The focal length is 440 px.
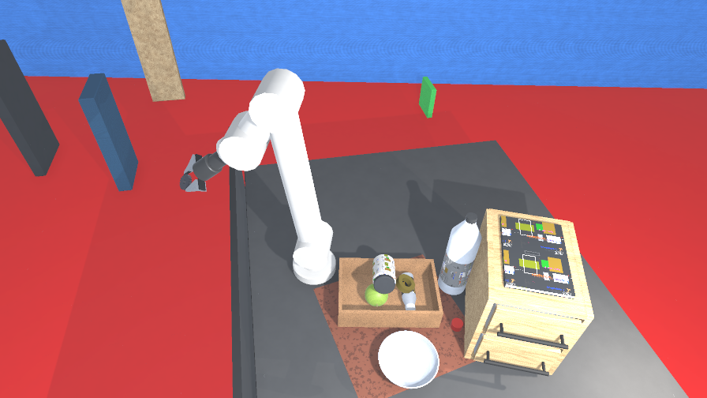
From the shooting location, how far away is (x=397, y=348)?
4.117 feet

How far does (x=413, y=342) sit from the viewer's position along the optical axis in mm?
1260

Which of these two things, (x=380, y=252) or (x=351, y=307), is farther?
(x=380, y=252)

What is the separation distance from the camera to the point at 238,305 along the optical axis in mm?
1130

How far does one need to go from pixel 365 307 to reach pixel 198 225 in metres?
1.609

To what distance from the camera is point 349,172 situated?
5.999 ft

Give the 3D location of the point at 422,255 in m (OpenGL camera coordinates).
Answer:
(0.237, -0.193, -1.518)

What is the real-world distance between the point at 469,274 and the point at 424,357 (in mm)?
288

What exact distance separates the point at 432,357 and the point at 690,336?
1.767m

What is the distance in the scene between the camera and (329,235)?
1.378 metres

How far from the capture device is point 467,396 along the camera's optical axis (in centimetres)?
117.1

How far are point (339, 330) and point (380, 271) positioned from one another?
0.213 m

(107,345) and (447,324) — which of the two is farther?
(107,345)

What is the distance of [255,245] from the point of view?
152.6 centimetres

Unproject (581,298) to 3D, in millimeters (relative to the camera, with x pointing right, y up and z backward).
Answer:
(545, -237, -1060)

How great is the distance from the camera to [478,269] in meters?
1.246

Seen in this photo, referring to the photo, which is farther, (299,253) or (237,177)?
(237,177)
